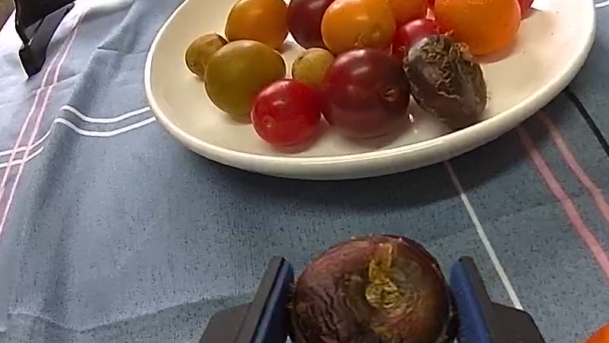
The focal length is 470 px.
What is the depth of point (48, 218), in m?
0.201
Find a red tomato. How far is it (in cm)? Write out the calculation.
Position in the image: (285, 112)
Edges: (275, 145), (297, 80)
Size in the image = √((297 - 275)² + (145 - 80)²) = 69 px
True size ≈ 3.0 cm
Depth = focal length × true size / size in the image = 470 × 3.0 / 69 = 20.4 cm
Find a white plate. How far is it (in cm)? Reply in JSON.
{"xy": [171, 85], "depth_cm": 24.0}
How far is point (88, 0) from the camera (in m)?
0.433
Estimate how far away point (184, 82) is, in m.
0.249
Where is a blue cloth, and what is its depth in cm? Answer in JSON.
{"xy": [58, 233], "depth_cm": 19.9}
